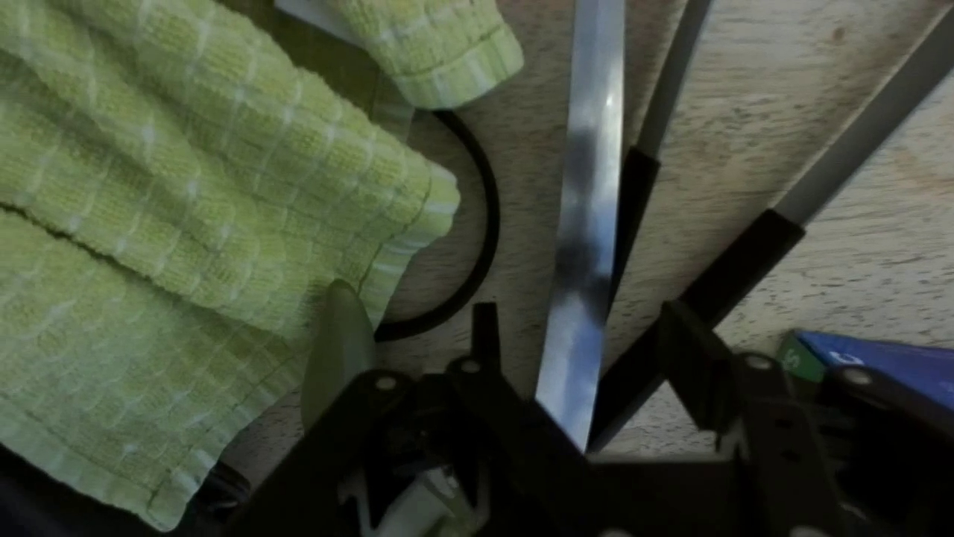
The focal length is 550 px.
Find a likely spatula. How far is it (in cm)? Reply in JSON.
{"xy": [587, 217], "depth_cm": 16.1}
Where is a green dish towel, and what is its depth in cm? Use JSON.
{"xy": [200, 201], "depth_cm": 12.8}
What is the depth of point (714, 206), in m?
0.184
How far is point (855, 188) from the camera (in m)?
0.185
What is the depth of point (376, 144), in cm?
13.2
